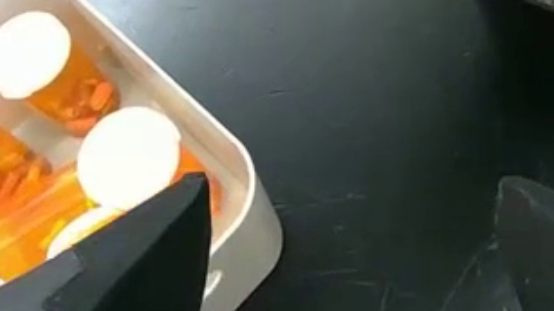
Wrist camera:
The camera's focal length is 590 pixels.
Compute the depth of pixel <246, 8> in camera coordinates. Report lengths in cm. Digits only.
35.8
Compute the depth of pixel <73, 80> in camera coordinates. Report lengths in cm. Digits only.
31.0
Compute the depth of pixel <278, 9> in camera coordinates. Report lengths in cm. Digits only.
35.1
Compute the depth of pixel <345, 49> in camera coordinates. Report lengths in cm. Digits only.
32.8
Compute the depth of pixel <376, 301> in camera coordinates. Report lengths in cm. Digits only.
27.6
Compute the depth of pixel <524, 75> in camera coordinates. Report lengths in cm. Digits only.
29.2
